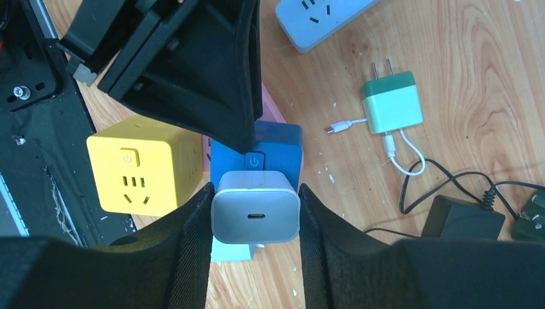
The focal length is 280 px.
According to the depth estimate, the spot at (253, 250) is 10.7 in from the camera.
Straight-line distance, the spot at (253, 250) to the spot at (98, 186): 5.9 in.
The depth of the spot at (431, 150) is 10.1 in.
